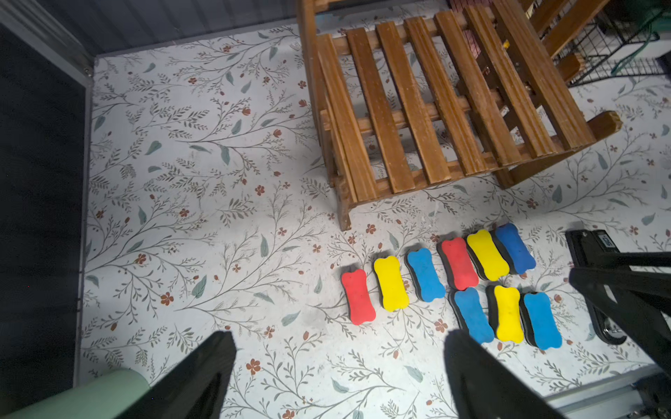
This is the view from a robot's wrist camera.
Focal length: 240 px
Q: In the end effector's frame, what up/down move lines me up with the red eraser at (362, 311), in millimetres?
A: Down 185 mm
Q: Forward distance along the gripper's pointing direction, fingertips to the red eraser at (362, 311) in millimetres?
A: Around 174 mm
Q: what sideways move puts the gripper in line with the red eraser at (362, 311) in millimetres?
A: Right 39 mm
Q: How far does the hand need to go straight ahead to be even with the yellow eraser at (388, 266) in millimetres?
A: Around 214 mm
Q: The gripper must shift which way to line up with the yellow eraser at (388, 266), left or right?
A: Right
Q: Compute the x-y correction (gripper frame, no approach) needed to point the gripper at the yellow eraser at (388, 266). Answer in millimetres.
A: Right 79 mm, then down 142 mm
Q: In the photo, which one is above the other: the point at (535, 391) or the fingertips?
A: The fingertips
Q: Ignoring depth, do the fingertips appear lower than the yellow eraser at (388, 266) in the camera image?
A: Yes
